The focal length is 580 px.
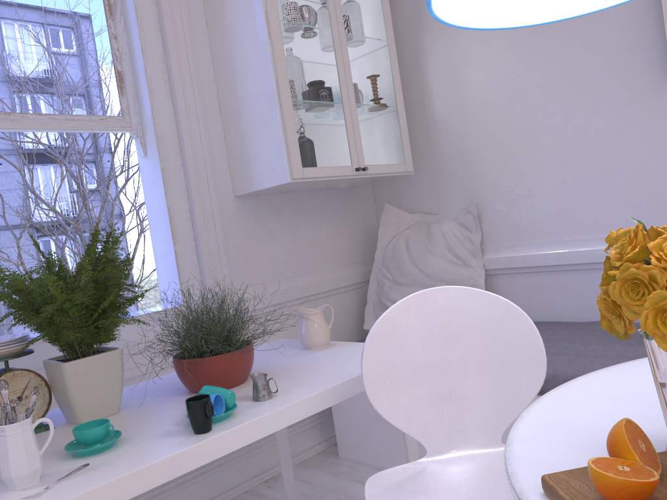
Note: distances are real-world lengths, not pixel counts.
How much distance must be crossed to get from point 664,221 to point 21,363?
2.40 metres

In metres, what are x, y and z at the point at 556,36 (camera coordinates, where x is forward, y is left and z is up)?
(2.42, -0.94, 0.90)

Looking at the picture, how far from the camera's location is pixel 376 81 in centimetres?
272

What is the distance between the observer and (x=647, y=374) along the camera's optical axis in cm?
120

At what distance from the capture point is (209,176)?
97.7 inches

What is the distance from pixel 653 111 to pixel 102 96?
2167 millimetres

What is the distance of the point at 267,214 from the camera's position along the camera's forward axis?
270cm

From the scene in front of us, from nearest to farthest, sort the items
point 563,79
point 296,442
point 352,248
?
point 563,79, point 296,442, point 352,248

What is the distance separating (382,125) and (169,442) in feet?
6.13

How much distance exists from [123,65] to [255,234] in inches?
35.4

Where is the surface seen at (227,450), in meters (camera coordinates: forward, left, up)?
(1.28, 0.24, -0.44)

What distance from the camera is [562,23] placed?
2.40 metres

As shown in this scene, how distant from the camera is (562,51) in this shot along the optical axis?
2.42m

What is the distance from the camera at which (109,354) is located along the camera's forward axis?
5.03ft

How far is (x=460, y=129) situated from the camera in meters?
2.80

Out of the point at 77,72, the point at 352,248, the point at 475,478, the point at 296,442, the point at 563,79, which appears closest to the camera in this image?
the point at 475,478

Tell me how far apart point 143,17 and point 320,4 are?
74cm

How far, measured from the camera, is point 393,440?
7.77 feet

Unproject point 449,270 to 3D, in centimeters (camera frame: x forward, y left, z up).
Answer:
(278, -56, -10)

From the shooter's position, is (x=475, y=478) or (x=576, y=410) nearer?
(x=576, y=410)

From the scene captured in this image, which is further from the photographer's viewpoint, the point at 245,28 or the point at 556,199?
the point at 556,199

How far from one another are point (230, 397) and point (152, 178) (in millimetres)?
1329

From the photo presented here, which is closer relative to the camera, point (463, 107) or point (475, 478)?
point (475, 478)
